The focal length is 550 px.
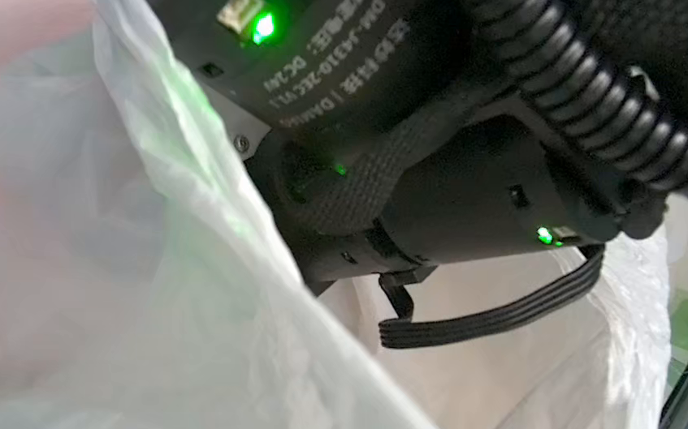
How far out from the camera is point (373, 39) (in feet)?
0.305

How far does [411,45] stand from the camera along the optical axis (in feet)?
0.318

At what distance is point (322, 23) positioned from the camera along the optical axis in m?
0.092

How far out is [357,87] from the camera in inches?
3.96

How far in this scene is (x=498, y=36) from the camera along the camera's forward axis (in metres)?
0.081

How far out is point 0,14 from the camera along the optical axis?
0.343 m

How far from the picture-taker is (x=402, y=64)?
99mm

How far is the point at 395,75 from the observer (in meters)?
0.100
